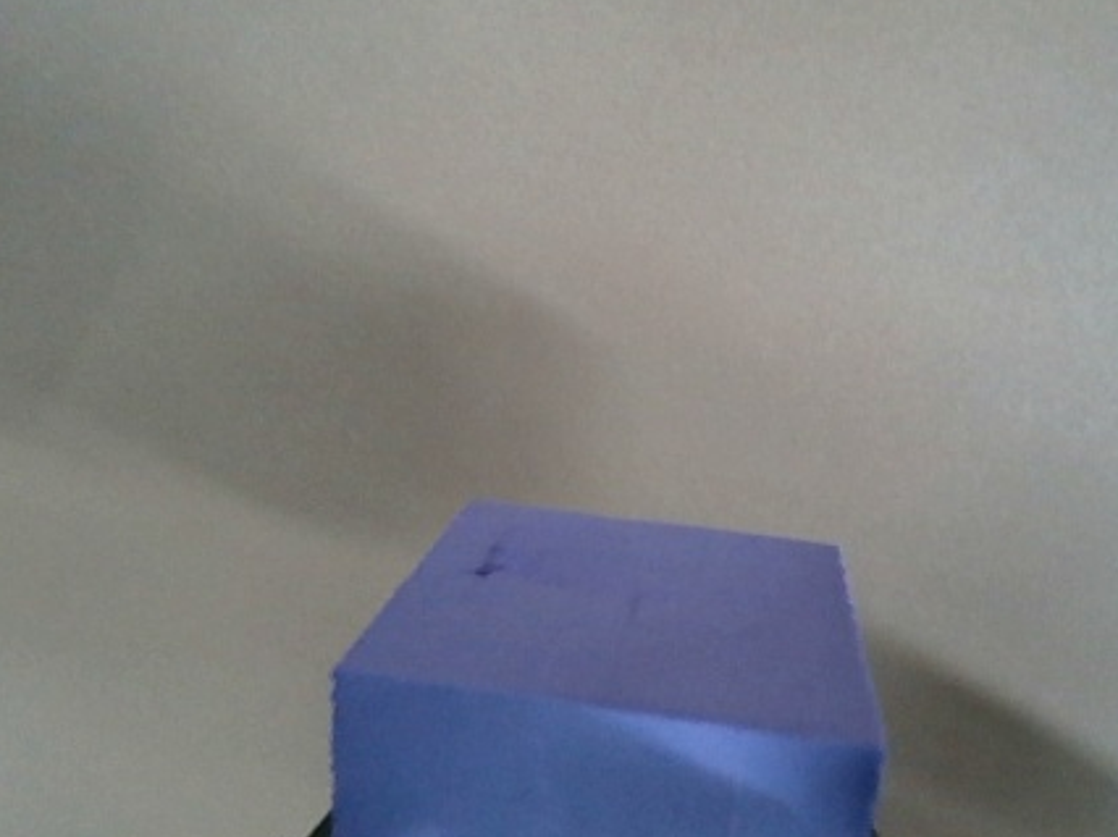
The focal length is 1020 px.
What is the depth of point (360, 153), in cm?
23.4
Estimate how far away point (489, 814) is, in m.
0.11
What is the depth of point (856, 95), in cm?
23.2
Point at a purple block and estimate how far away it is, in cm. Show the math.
Pixel: (607, 743)
Edges: (337, 780), (877, 780)
Size in the image = 877 - 337 = 540 px
Physical size ≈ 5.8 cm
Distance from the camera = focal length * physical size / size in the image = 1020 * 5.8 / 540 = 11.0 cm
